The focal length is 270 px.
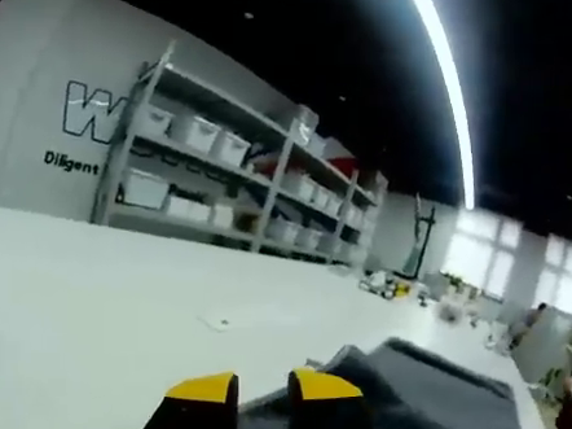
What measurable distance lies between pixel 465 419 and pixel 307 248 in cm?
331.4

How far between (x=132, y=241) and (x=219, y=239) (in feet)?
8.249

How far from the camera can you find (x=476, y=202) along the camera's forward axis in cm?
522.8

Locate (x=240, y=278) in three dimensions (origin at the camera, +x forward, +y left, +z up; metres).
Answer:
(0.685, 0.117, -0.162)

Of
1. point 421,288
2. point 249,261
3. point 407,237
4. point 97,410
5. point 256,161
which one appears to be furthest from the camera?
point 407,237

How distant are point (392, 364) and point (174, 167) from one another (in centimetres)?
262.6

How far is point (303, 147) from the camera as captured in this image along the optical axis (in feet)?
9.941

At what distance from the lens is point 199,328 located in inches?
13.11

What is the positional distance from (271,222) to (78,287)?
10.392 ft

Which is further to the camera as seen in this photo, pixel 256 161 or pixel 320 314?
pixel 256 161

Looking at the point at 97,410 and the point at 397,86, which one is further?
the point at 397,86

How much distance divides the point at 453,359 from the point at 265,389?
1.763 ft

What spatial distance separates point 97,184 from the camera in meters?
2.013

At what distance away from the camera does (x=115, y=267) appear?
42.8 centimetres

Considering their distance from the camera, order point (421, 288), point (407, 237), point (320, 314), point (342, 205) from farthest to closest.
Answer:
point (407, 237), point (342, 205), point (421, 288), point (320, 314)

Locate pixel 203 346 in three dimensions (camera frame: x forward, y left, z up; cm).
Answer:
(29.0, 9.7, -15.7)

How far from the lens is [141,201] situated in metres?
2.036

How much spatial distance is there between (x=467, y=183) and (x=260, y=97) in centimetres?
355.2

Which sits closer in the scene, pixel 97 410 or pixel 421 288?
pixel 97 410

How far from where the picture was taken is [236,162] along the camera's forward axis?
7.721ft

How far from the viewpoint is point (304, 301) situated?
664 millimetres

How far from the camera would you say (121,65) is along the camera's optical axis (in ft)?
6.274

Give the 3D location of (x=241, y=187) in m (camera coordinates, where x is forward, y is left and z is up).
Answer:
(3.260, 0.529, 0.331)
